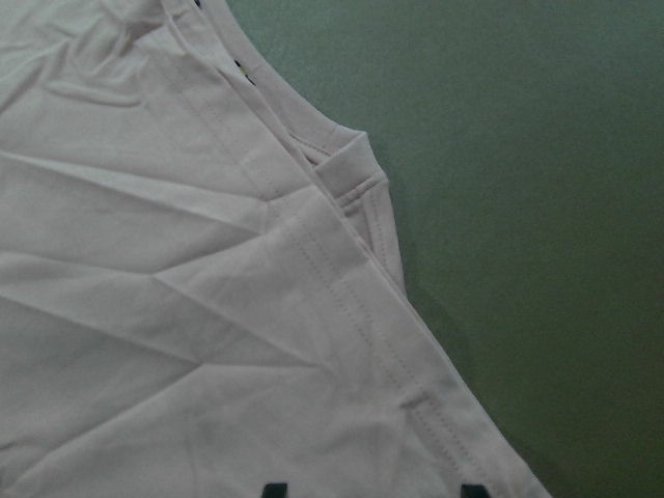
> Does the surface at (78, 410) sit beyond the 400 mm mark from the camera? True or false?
False.
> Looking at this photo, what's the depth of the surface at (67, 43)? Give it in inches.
Roughly 8.7 in from the viewpoint.
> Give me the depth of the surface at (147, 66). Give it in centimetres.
21.6 cm, roughly.
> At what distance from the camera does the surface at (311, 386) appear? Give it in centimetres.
I'd say 17.1 cm.
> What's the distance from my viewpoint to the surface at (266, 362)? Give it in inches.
Close to 6.8 in.
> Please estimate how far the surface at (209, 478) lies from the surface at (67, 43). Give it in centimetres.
Roughly 20.1 cm in a straight line.
